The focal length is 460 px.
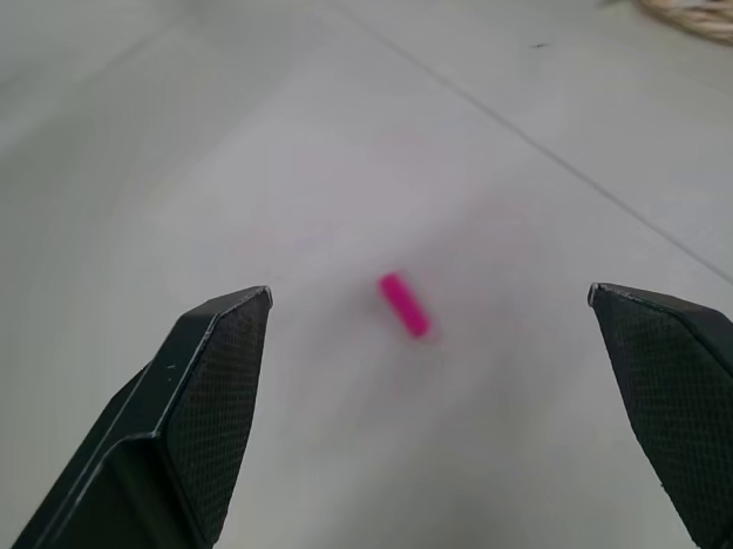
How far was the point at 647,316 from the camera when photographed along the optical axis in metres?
0.082

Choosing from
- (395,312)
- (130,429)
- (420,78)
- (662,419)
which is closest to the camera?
(130,429)

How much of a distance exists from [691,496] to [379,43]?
35.6 centimetres

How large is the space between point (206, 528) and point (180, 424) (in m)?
0.019

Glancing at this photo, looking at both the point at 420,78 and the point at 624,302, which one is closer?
the point at 624,302

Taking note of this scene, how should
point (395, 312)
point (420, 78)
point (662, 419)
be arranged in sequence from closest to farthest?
1. point (662, 419)
2. point (395, 312)
3. point (420, 78)

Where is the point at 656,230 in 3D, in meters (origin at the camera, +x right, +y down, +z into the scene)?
(0.164, -0.025, 0.261)

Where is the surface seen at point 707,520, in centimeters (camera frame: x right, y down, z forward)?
(5.0, 3.6, 6.7)

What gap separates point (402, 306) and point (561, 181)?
137 millimetres

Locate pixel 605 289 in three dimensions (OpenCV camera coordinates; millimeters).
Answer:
(51, 3, 98)

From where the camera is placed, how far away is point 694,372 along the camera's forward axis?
2.74 inches

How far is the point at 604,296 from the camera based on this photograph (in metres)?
0.098

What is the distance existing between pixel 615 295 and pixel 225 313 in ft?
0.249

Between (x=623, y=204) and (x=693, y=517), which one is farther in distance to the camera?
(x=623, y=204)

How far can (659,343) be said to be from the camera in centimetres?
7.8

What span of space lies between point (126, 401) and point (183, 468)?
12mm

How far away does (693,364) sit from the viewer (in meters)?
0.070

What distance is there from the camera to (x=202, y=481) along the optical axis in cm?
6.5

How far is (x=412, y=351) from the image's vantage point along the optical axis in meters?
0.211

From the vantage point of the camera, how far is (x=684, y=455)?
72 mm

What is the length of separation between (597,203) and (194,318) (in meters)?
0.263

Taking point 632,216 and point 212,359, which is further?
point 632,216

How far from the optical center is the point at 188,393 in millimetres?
62
